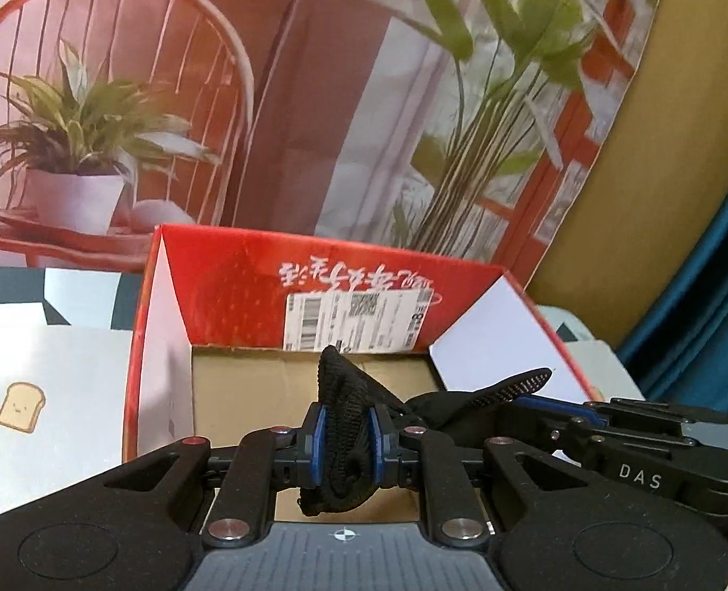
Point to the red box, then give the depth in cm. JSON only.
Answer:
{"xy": [268, 279], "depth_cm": 27.7}

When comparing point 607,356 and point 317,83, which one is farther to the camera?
point 607,356

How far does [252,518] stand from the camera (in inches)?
2.31

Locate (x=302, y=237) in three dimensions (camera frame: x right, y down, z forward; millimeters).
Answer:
(-42, -40, 268)

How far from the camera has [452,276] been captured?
331 mm

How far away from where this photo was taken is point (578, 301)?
639 mm

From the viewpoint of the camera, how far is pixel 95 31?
10.26 inches

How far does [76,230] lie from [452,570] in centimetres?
51.9

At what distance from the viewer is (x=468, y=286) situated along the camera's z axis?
345mm

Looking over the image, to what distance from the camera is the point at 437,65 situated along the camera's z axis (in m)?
0.390

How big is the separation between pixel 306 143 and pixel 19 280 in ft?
1.143

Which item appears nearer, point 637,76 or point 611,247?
point 637,76

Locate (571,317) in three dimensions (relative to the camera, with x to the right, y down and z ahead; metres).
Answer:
(0.356, 0.034, 0.616)

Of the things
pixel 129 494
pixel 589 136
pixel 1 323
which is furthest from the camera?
pixel 589 136

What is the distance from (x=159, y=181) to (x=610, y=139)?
2.044 ft

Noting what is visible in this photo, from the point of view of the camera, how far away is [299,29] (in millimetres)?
332

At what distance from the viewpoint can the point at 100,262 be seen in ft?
1.411

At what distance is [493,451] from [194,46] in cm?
41.5
